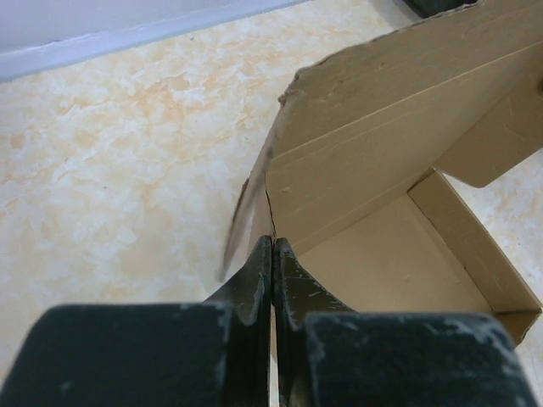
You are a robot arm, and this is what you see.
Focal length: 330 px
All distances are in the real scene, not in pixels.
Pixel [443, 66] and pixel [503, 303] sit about 33 centimetres from each other.
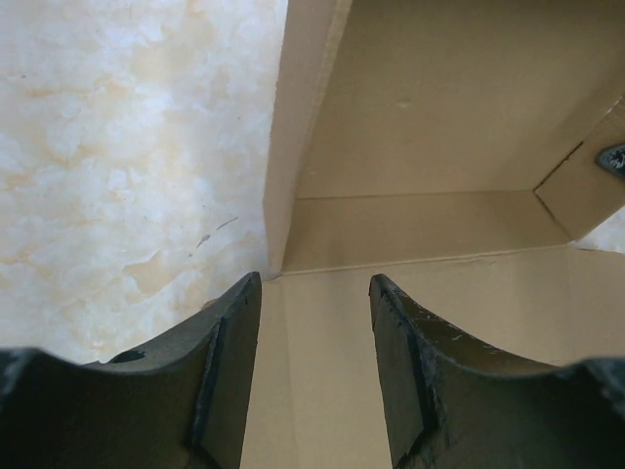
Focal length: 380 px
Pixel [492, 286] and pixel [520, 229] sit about 6 centimetres from each other.
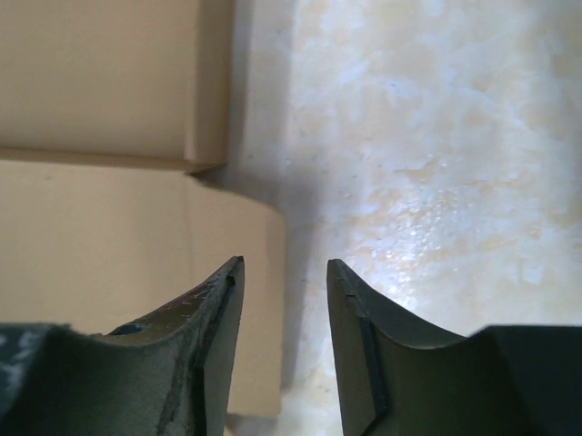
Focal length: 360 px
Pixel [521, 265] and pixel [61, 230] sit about 29 centimetres from each other.
